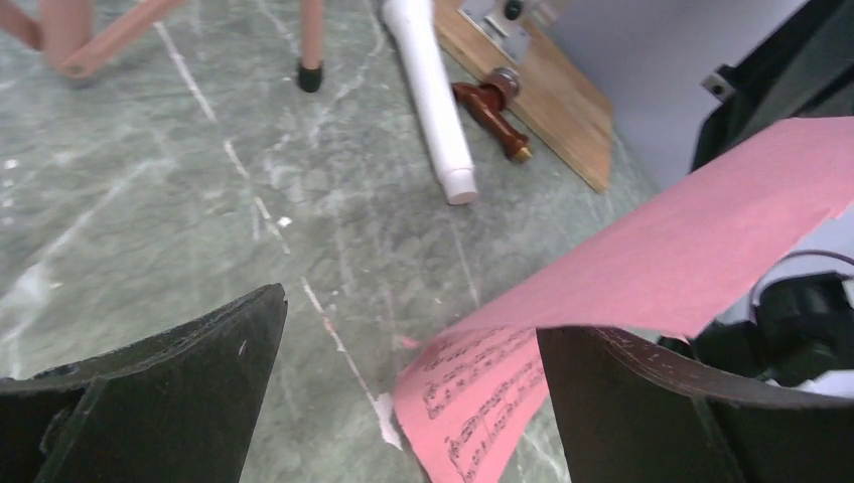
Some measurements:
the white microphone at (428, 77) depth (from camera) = 37.8 cm.
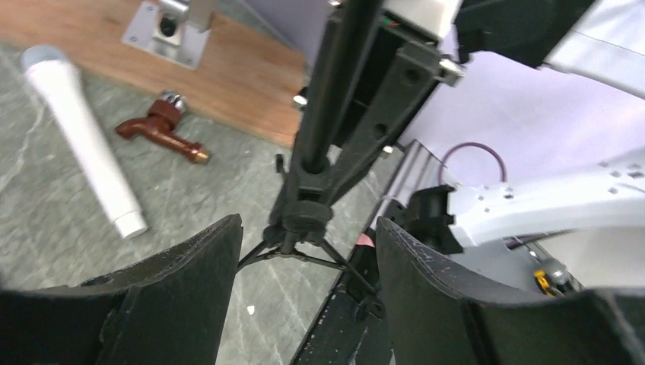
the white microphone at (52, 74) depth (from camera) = 34.6 cm.
